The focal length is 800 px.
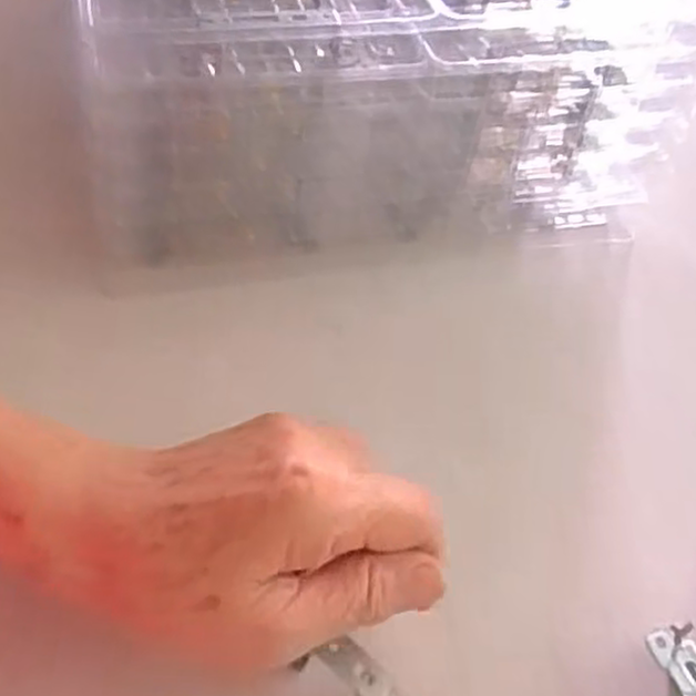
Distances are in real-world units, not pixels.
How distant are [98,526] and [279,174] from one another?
22.5 cm

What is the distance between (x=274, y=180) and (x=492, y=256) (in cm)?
14.4

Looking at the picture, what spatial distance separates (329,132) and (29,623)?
0.861 ft

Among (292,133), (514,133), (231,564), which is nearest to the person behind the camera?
(231,564)

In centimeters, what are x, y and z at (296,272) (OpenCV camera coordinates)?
(-3.1, -4.6, 47.6)

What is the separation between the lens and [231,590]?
10.80 inches

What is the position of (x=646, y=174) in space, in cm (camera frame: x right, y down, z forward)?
(18.2, -10.7, 49.4)

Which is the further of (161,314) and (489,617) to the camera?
(161,314)

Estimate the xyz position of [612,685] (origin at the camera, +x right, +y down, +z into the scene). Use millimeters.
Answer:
(106, 133, 364)

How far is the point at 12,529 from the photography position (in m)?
0.29

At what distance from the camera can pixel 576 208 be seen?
20.49 inches

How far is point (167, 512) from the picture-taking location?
0.28 m

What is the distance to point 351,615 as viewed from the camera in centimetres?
29.1

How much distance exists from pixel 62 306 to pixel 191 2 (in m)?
0.18

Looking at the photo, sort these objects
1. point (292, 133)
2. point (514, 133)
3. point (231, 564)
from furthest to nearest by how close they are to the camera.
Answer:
point (514, 133), point (292, 133), point (231, 564)

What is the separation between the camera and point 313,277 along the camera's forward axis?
47.2cm

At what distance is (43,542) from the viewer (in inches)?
11.27

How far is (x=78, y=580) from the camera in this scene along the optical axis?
286 mm

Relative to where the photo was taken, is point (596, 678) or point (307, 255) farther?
point (307, 255)

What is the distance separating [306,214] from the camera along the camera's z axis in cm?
45.7

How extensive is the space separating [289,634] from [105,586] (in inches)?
2.50

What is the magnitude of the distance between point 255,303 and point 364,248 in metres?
0.08

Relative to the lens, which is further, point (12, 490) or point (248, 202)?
point (248, 202)
